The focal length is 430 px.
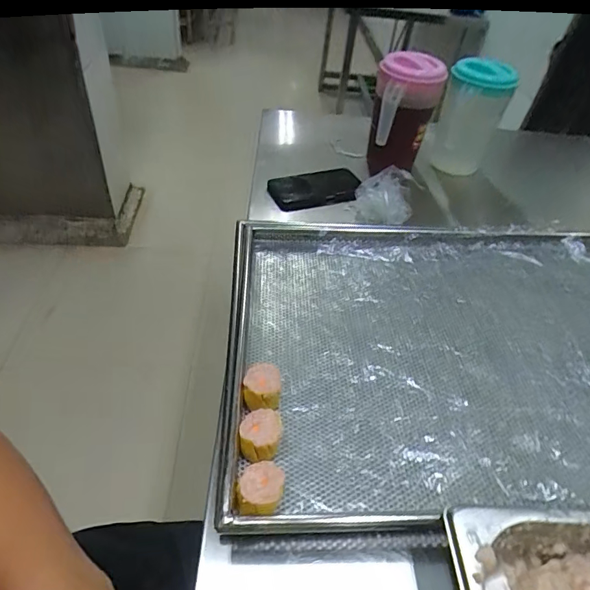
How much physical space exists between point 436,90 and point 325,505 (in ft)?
2.298

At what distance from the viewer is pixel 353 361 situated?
472 mm

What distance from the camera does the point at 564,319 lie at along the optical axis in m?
0.549

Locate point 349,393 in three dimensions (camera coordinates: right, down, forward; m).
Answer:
(0.057, 0.102, 0.445)

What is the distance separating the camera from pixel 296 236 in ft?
2.078

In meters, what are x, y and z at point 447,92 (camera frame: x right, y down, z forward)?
(0.284, -0.378, 0.796)

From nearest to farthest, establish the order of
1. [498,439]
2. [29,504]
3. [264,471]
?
[29,504] < [264,471] < [498,439]

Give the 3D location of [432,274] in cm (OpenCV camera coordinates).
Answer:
(19.3, -2.9, 59.8)

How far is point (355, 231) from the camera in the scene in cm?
64.2

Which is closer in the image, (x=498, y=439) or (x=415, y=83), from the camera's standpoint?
(x=498, y=439)

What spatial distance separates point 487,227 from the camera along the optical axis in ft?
2.111

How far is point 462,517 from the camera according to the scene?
321 millimetres

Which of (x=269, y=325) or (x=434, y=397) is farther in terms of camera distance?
(x=269, y=325)

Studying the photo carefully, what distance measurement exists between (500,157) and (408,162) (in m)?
0.894

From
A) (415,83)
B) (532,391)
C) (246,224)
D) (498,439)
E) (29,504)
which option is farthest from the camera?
(415,83)

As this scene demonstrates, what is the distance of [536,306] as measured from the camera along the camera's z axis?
563 mm

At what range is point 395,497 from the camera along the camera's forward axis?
365 mm

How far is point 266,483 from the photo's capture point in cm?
33.6

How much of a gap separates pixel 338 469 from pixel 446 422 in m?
0.122

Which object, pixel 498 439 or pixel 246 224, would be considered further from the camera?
pixel 246 224

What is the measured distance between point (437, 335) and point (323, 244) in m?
0.212

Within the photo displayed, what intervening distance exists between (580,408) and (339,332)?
0.266 metres

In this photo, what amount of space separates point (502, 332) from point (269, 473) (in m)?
0.344
